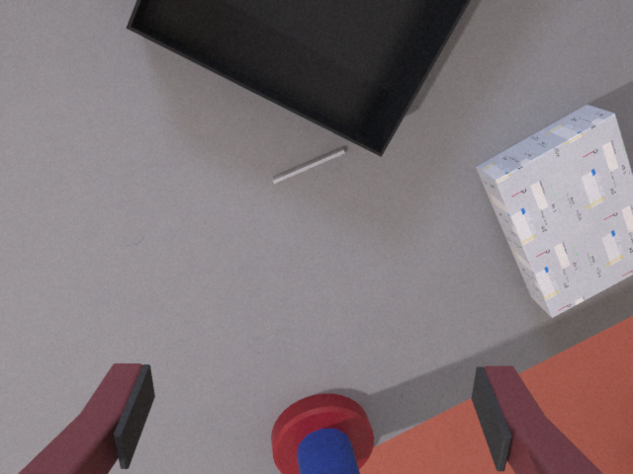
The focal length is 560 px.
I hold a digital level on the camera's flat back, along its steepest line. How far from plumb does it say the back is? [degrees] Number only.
65
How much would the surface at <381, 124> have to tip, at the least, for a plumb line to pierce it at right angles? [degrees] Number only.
90
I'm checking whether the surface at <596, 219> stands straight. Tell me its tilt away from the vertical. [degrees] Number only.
90
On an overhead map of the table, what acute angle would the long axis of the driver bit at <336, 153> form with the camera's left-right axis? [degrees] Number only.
22
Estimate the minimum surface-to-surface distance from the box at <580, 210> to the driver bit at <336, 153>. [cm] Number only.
10.2
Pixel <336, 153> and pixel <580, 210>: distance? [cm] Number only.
18.5
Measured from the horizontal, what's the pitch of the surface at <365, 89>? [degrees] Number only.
0
